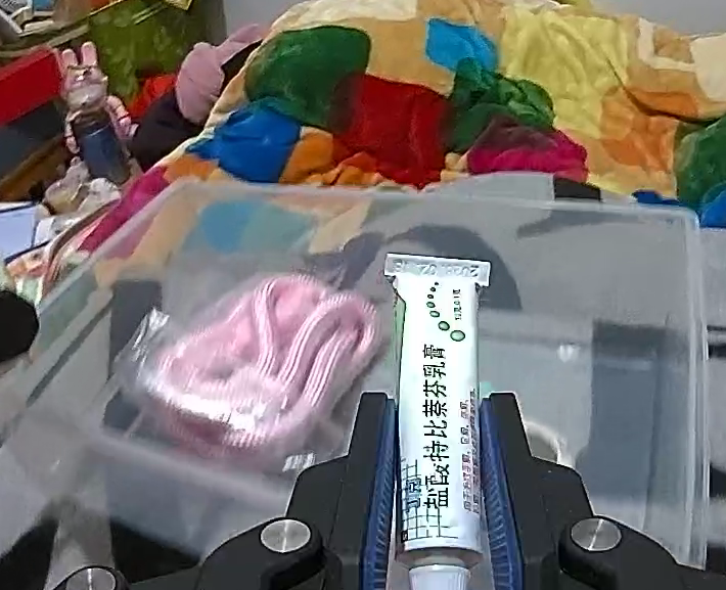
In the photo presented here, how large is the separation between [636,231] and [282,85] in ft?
1.901

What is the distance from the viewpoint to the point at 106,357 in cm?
28.9

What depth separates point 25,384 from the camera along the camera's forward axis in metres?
0.246

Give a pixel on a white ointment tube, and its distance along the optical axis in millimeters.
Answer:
(435, 400), 123 millimeters

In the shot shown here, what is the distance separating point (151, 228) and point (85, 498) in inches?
5.38

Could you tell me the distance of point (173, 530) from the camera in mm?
219

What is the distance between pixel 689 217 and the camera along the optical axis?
22.5cm

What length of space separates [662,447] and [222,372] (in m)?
0.180

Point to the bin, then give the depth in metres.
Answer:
(693, 359), 0.169 metres

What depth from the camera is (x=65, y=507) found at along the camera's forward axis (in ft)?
0.843

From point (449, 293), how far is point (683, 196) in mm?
586

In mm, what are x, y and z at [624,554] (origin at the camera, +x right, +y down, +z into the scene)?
(33, 34, 71)

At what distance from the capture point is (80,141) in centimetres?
110.3

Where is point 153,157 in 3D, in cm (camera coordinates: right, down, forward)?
(-37.6, -23.8, 106.5)

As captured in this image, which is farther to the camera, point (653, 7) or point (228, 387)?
point (653, 7)

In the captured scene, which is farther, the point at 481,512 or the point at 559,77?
the point at 559,77

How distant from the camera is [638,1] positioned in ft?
4.657

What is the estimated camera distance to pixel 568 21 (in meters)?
0.756

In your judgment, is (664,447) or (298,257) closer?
(664,447)
